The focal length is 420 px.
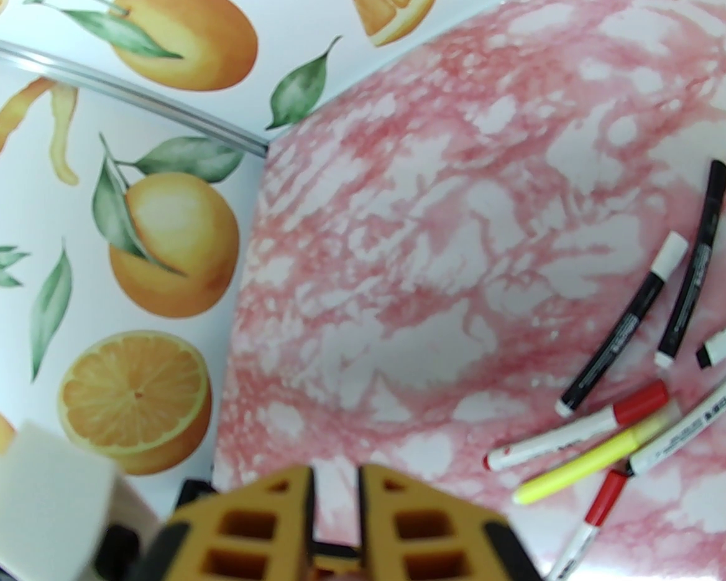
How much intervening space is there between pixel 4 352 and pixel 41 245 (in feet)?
0.655

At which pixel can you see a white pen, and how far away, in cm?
[562,440], 23.7 cm

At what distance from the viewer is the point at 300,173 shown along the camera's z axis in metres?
0.634

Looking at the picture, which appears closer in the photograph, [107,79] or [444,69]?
[444,69]

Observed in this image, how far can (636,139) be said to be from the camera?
0.806ft

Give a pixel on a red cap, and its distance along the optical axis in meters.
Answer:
[639, 404], 0.203 meters

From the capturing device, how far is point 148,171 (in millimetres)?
680

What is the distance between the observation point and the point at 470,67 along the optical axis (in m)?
0.401

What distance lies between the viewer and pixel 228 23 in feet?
1.613

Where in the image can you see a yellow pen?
[600,459]

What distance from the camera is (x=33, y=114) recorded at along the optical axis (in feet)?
1.680

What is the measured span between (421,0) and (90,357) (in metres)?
0.752

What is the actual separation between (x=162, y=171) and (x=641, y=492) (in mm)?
836

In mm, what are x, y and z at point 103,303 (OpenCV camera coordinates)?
(-448, 26, 615)

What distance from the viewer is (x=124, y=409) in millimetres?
622

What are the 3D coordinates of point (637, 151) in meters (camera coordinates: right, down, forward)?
(0.210, -0.102, 0.245)

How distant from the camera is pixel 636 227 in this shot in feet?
0.788

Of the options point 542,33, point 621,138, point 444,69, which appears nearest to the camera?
point 621,138

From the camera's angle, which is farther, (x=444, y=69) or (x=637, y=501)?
(x=444, y=69)

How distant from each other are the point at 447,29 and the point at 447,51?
4.6cm
